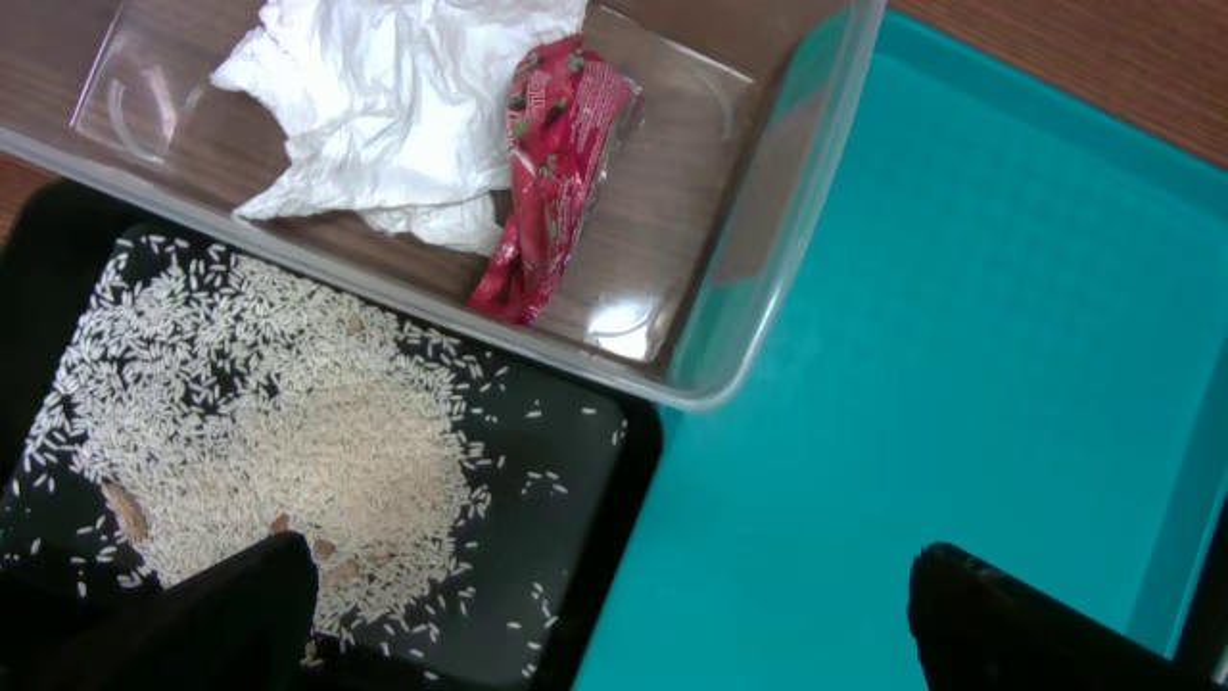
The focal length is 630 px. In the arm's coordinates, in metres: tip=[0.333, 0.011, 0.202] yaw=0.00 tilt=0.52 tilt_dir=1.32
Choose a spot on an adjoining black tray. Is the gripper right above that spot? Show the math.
Adjoining black tray: pixel (551, 538)
Where the gripper would land: (555, 435)
Error right in the picture ~ -0.001 m
Error up in the picture ~ -0.049 m
Picture right, in the arm's axes = (cos(yaw), sin(yaw)) = (cos(0.00), sin(0.00)) = (1.000, 0.000)
Picture up, in the arm's axes = (-sin(yaw), cos(yaw)) = (0.000, 1.000)
Move = error right * picture right + error up * picture up = -0.001 * (1.000, 0.000) + (-0.049) * (0.000, 1.000) = (-0.001, -0.049) m
Goal = tip + move = (0.333, 0.011) + (-0.001, -0.049) = (0.332, -0.038) m
Length of the move = sqrt((-0.001)**2 + (-0.049)**2) = 0.049 m
Lined up (within 0.02 m)? 0.049 >= 0.02, so no
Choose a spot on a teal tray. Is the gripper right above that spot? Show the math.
Teal tray: pixel (979, 409)
Where the gripper would land: (555, 435)
Error right in the picture ~ 0.222 m
Error up in the picture ~ 0.012 m
Picture right, in the arm's axes = (cos(yaw), sin(yaw)) = (cos(0.00), sin(0.00)) = (1.000, 0.000)
Picture up, in the arm's axes = (-sin(yaw), cos(yaw)) = (0.000, 1.000)
Move = error right * picture right + error up * picture up = 0.222 * (1.000, 0.000) + 0.012 * (0.000, 1.000) = (0.222, 0.012) m
Goal = tip + move = (0.333, 0.011) + (0.222, 0.012) = (0.555, 0.023) m
Length of the move = sqrt(0.222**2 + 0.012**2) = 0.222 m
Lined up (within 0.02 m)? 0.222 >= 0.02, so no
